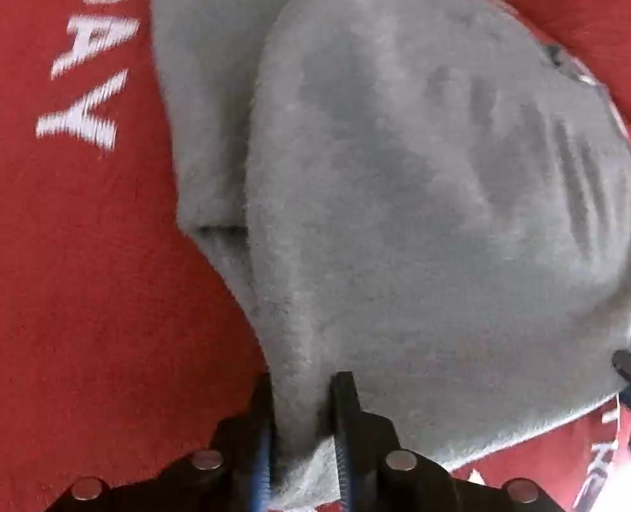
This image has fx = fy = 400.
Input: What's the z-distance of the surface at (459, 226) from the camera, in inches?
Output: 6.3 inches
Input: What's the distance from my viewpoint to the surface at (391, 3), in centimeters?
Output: 18.6 centimeters
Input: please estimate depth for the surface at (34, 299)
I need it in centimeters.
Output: 11.4 centimeters
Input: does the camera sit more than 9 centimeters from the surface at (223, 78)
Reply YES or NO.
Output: YES
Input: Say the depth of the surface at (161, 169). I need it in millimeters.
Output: 138 millimeters
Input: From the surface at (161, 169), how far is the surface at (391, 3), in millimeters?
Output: 156 millimeters
